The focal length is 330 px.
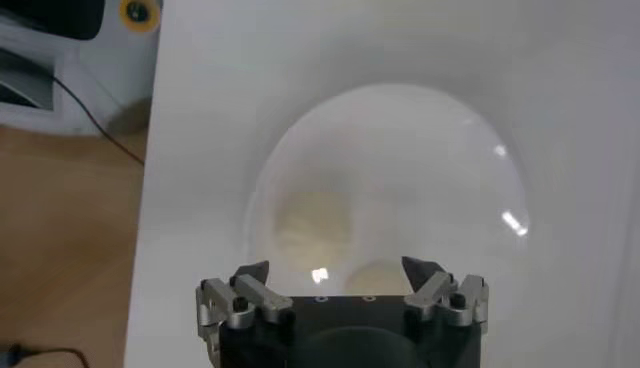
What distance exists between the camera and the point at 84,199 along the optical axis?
0.904 meters

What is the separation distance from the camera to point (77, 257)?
2.995ft

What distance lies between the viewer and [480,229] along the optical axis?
381 millimetres

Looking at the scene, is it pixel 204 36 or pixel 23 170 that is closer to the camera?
pixel 204 36

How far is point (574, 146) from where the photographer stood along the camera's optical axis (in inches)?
15.86

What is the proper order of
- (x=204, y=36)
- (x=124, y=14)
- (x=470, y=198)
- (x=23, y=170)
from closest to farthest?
(x=204, y=36) → (x=470, y=198) → (x=124, y=14) → (x=23, y=170)

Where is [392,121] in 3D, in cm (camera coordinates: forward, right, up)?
(34.8, 7.4, 7.3)

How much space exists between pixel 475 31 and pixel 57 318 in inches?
47.04

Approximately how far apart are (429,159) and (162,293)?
311mm

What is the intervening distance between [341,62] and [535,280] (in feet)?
1.153

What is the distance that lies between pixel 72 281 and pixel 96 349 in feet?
0.688

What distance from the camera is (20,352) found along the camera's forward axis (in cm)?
90.3

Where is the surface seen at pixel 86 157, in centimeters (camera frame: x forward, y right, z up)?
(89.3, -64.6, 8.9)

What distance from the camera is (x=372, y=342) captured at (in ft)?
0.431

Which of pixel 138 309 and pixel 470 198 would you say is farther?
pixel 470 198

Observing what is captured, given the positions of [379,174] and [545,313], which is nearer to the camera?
[379,174]

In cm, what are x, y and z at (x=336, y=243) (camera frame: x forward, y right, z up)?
(35.0, 1.5, -5.6)

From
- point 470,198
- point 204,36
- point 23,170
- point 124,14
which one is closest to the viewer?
point 204,36

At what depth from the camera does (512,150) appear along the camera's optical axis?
387mm

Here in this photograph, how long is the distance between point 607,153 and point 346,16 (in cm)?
36.9

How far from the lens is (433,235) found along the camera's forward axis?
0.371 m

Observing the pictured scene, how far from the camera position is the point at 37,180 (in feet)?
2.876

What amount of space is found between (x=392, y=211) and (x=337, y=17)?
0.697 ft
